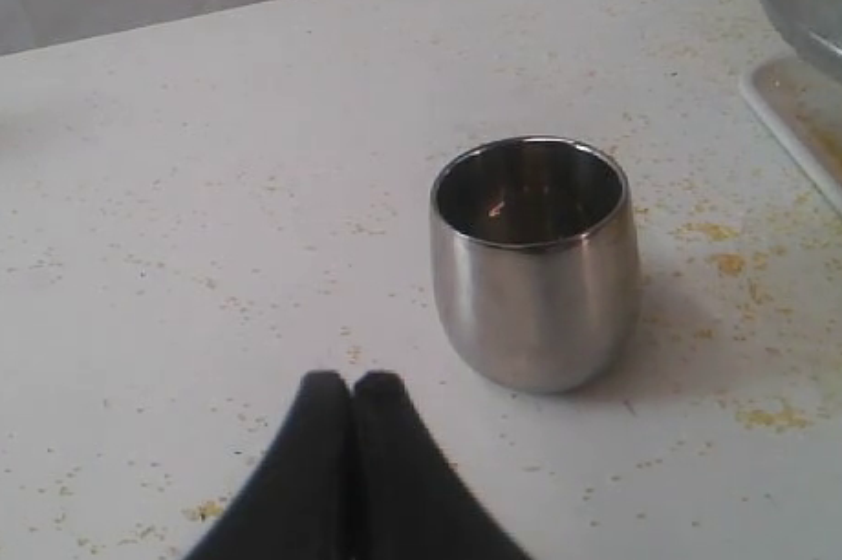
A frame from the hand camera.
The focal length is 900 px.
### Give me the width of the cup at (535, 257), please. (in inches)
2.7 inches.

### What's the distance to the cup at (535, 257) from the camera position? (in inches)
11.1 inches.

